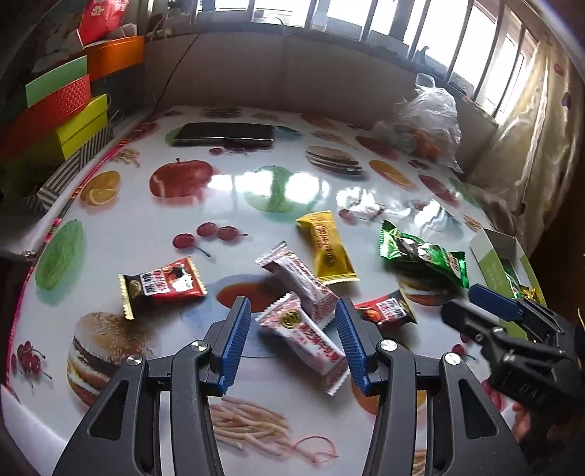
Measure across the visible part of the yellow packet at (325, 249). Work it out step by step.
Real span ≈ 2.7 cm
Opposite edges: (313, 254), (342, 243)
Span in pixels = √((342 - 313)² + (254 - 243)²) = 31 px
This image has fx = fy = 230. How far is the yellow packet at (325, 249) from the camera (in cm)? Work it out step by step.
Depth = focal length · real span / span in pixels = 230 · 2.7 / 31 = 20.0 cm
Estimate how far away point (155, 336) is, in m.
0.13
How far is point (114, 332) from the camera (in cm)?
12.1
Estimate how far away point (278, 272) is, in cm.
17.1
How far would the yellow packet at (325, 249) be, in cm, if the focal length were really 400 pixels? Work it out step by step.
Depth = focal length · real span / span in pixels = 400 · 2.7 / 31 = 34.8 cm
